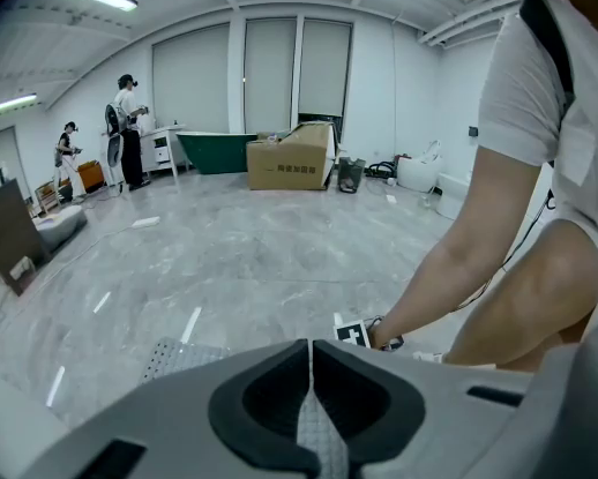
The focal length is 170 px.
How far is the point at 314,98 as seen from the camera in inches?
100.62

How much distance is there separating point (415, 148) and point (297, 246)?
3245 millimetres

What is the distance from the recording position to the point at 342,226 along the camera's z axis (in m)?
1.162

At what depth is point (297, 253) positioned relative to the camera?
885 millimetres

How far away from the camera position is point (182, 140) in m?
2.053

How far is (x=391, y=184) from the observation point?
2392mm

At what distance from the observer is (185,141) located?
6.776 feet

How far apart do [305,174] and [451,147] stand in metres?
2.591

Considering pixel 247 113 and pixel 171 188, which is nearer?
pixel 171 188

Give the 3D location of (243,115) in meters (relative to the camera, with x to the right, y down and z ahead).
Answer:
(-0.982, -2.152, 2.671)

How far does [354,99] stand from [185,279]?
341.9 cm

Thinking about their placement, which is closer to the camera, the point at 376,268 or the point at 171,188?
the point at 376,268

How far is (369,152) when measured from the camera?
2.835 meters

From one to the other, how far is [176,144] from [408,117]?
13.008 ft

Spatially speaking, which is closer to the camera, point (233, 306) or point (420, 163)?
point (233, 306)

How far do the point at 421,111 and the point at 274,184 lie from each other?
9.984 ft

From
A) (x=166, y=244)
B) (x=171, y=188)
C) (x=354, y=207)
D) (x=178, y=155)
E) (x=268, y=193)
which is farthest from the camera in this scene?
(x=178, y=155)

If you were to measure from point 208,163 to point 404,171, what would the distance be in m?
2.907

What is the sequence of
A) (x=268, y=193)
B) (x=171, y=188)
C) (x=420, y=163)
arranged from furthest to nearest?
(x=420, y=163) → (x=171, y=188) → (x=268, y=193)

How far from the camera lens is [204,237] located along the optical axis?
0.995m

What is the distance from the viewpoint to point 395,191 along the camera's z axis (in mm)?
2153

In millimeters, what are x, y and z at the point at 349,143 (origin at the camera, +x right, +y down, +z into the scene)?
(854, -1698, 2809)

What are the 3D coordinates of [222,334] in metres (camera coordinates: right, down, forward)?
(-0.258, 0.307, 0.501)
